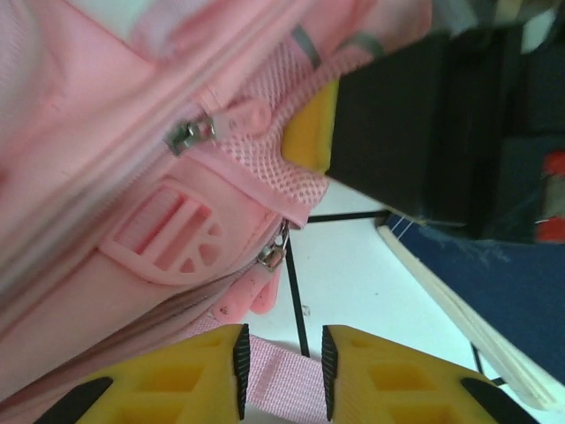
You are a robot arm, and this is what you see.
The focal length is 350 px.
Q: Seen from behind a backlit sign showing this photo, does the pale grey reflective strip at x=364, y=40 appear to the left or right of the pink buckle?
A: left
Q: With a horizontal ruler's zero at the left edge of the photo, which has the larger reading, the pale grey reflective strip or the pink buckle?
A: the pale grey reflective strip
